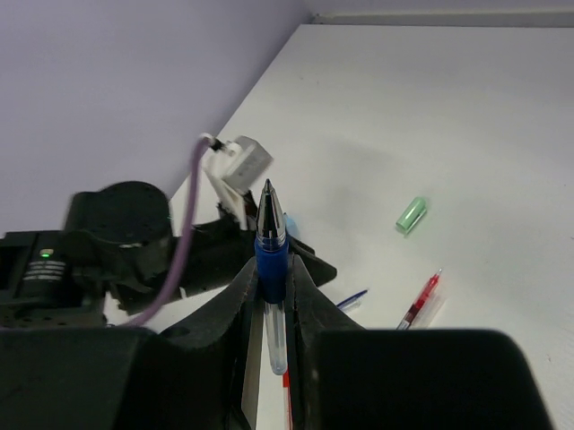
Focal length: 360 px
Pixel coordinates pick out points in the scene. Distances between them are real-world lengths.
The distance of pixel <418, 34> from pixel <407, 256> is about 0.37 metres.
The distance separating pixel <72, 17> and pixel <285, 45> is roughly 0.40 metres.
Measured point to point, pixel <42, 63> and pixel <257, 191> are 0.40 metres apart.
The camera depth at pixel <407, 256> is 0.39 metres.
